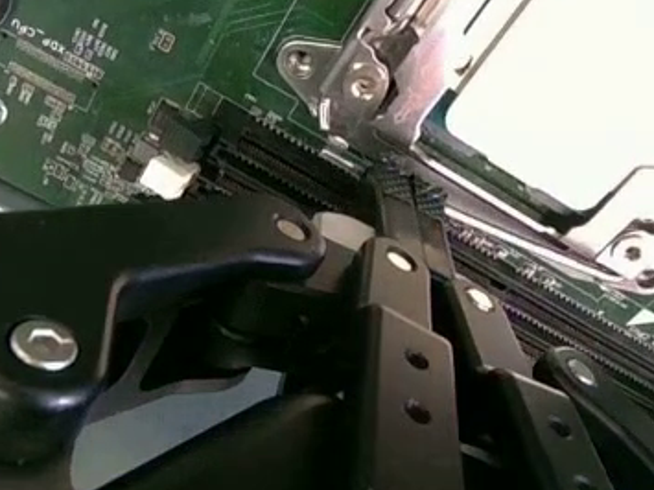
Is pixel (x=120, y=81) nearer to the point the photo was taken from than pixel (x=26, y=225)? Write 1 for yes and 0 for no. 0
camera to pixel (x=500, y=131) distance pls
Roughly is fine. 0.14 m.
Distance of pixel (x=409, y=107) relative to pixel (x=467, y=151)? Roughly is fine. 0.02 m.
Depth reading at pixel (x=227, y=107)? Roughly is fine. 0.15 m.
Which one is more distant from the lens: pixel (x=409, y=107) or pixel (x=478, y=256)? Pixel (x=478, y=256).
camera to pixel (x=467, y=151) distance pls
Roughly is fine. 0.15 m.
